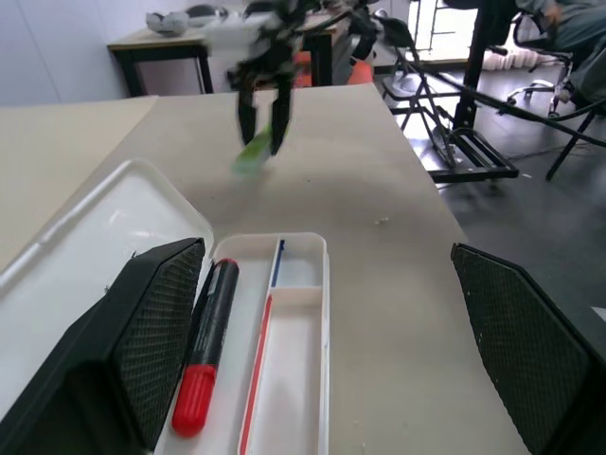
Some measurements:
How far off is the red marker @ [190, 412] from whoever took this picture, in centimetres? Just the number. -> 18.8
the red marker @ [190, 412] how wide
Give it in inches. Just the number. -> 0.6
